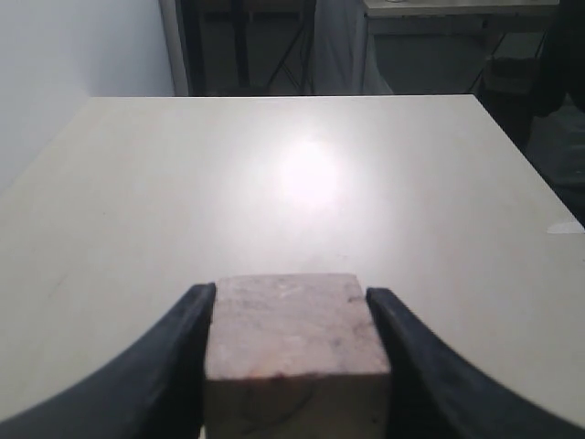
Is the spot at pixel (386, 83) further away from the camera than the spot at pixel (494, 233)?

Yes.

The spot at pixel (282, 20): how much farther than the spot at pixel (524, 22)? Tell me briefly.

By about 1.97 m.

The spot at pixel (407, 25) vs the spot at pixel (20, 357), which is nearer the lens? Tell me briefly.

The spot at pixel (20, 357) is in front.

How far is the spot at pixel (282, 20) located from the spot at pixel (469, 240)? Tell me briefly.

Approximately 3.39 m.

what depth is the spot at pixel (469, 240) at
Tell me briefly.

Looks like 0.49 m.

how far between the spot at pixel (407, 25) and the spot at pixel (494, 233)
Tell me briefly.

It comes to 1.23 m.

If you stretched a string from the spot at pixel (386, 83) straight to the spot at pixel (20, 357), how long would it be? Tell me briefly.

They're about 2.21 m apart.

